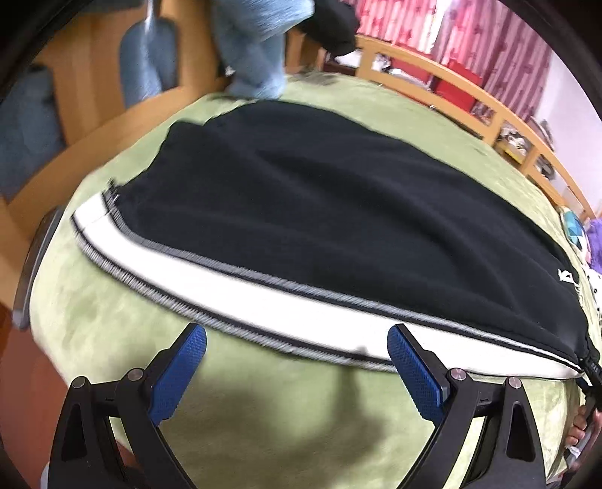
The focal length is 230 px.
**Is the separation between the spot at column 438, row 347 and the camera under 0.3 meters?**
yes

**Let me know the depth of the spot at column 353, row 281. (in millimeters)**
153 millimeters

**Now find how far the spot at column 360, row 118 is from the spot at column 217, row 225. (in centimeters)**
47.8 centimeters

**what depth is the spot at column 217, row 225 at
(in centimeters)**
16.8 centimeters

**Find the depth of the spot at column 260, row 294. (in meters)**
0.148 meters

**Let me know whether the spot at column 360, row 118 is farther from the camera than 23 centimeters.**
yes

